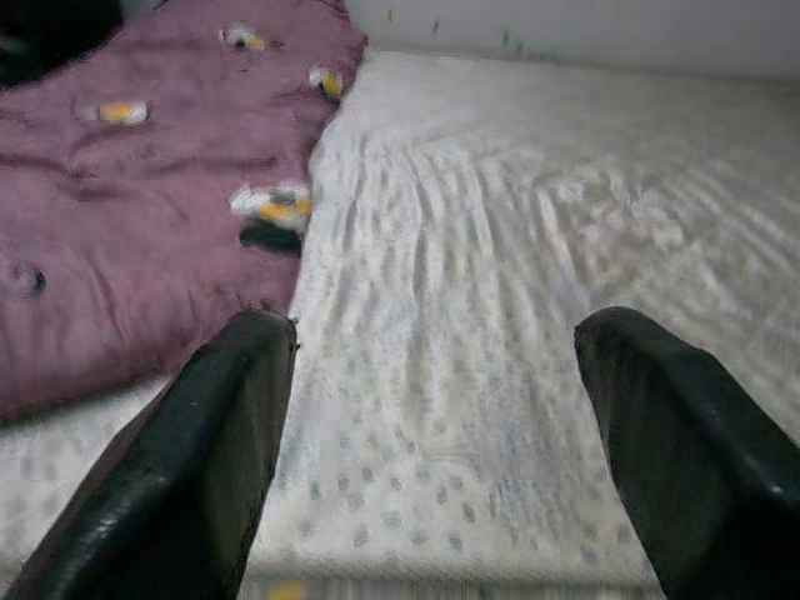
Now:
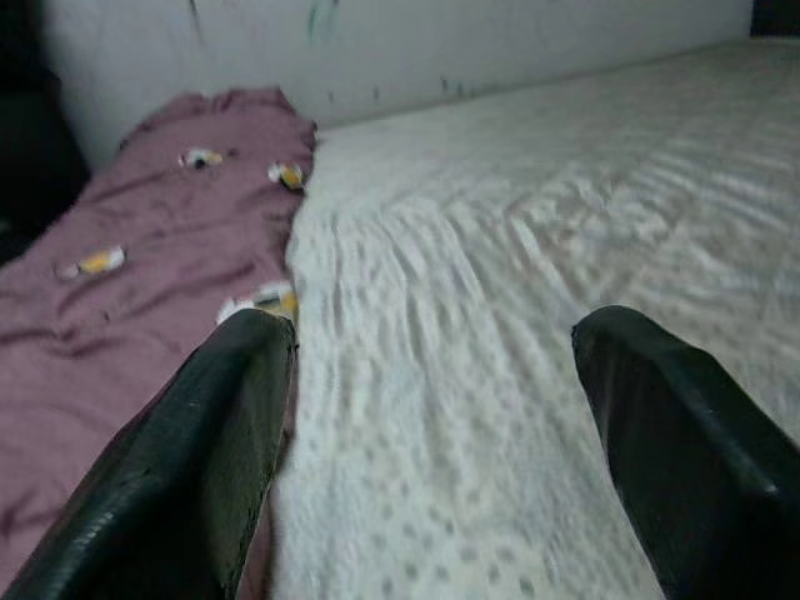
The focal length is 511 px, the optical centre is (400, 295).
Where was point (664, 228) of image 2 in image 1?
[680, 241]
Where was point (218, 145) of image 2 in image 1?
[262, 30]
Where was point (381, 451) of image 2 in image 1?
[363, 366]
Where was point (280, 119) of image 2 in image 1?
[333, 23]
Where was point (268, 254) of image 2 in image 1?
[292, 153]
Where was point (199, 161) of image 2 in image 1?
[240, 41]
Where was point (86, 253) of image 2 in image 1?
[108, 99]
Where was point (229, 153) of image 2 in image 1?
[272, 42]
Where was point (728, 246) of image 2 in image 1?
[734, 274]
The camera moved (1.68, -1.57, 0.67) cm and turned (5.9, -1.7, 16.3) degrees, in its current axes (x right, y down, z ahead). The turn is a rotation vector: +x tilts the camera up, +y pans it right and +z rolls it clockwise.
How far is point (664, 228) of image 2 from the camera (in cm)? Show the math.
In image 1: (680, 241)
Lens distortion: small
Corrected for the turn = (680, 241) rotated by (-5.9, 1.7, -16.3) degrees = (677, 214)
Disparity in y = 214 - 228 = -14 px
Pixels from centre = 214 - 295 = -81 px
Depth = (focal length * move down - pixels from centre * move ahead) / disparity = (511 * (-1.57) - (-81) * 0.67) / (-14) = (-802.27 - (-54.27)) / (-14) = -748 / (-14) = 53.4 cm
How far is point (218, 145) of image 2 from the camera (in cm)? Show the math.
In image 1: (262, 30)
Lens distortion: small
Corrected for the turn = (262, 30) rotated by (-5.9, 1.7, -16.3) degrees = (225, 139)
Disparity in x = 225 - 218 = 7 px, too small to triangulate
Depth: about 113.7 cm
